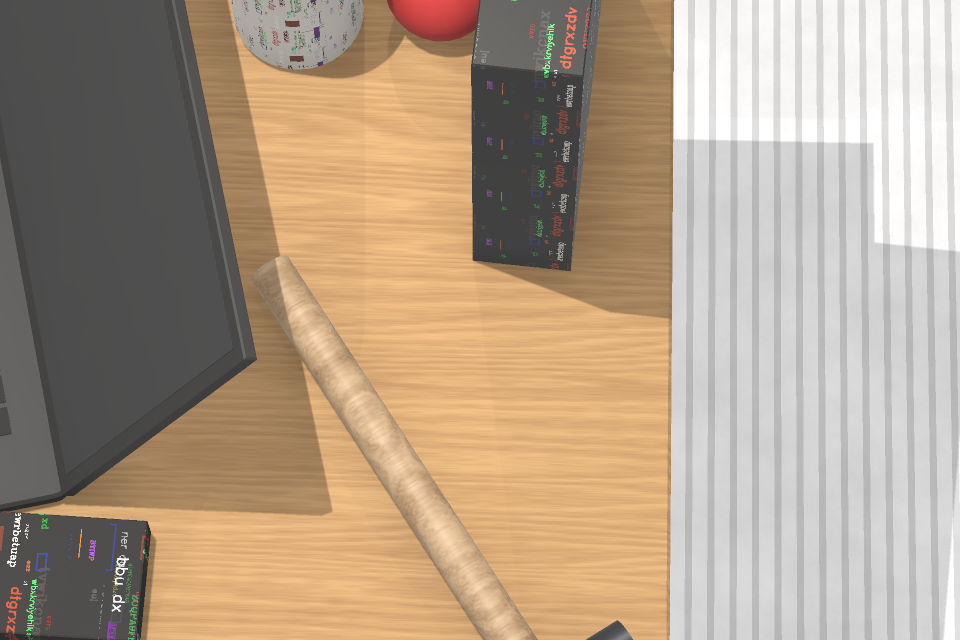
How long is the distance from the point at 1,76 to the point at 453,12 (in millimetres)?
263

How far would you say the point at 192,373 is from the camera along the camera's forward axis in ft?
6.610

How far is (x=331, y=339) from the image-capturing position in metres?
2.150

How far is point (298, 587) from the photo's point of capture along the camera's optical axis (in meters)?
2.130

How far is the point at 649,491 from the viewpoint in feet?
7.043

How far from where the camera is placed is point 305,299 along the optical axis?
7.077 feet

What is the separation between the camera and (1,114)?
7.200 ft

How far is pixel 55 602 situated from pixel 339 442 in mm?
185

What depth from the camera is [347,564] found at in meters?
2.134

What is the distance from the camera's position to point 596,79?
87.58 inches

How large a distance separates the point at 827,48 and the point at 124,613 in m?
1.010

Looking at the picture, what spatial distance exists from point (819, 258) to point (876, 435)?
144mm

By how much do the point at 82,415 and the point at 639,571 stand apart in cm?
32.2

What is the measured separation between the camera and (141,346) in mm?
2060

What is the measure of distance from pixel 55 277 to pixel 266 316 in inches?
4.91

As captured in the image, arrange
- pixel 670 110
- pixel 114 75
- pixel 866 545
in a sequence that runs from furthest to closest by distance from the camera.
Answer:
pixel 866 545 → pixel 670 110 → pixel 114 75

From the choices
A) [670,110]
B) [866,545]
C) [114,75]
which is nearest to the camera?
[114,75]

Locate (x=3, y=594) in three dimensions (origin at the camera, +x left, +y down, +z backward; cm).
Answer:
(26.3, 15.1, -210.2)

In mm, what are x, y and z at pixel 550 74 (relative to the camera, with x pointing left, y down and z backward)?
(-35, -123, -1904)

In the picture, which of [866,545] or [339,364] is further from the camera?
[866,545]

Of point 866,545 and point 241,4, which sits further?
point 866,545

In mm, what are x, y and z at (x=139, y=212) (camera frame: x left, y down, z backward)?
(184, -58, -2062)
